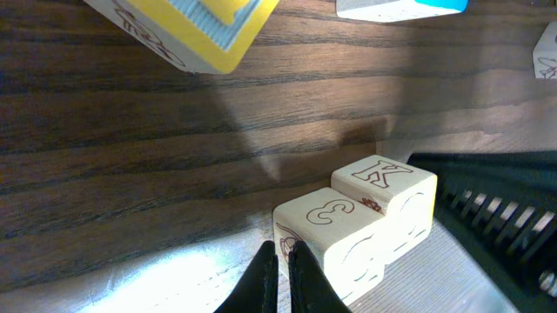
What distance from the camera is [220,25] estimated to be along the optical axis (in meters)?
0.051

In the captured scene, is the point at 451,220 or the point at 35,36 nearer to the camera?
the point at 35,36

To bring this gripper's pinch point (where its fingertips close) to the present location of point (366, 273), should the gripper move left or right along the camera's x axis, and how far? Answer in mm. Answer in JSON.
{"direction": "right", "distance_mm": 32}

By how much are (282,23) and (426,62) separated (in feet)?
0.282

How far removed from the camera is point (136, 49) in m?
0.070

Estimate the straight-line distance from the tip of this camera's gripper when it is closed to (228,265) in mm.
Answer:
21

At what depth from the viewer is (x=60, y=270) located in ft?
0.240

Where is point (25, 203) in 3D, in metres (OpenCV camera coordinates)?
(-0.060, 0.011, 0.066)

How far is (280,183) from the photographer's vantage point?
107 millimetres

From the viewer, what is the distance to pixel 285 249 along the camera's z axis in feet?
0.344

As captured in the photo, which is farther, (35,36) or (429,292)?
(429,292)

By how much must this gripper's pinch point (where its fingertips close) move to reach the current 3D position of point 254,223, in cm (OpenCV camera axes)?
(-0.9, -0.9, 1.0)

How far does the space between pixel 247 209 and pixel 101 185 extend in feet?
0.152

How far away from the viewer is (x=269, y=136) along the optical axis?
99 millimetres

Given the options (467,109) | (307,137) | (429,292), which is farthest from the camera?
(429,292)

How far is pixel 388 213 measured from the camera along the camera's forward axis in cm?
9.8

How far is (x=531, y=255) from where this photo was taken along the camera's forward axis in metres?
0.111

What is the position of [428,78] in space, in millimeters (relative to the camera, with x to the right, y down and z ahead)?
(75, -40, 143)

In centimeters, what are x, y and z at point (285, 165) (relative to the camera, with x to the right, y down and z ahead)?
(0.2, 0.3, 10.6)

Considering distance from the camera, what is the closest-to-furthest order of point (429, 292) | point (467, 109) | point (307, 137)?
point (307, 137) < point (467, 109) < point (429, 292)

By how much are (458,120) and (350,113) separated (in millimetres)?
97

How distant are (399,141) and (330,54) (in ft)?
0.213

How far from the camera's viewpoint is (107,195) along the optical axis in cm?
7.5

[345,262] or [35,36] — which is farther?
[345,262]

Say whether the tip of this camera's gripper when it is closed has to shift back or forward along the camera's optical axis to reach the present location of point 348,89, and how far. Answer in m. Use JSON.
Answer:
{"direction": "forward", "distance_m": 0.019}

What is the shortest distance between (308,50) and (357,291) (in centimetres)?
8.6
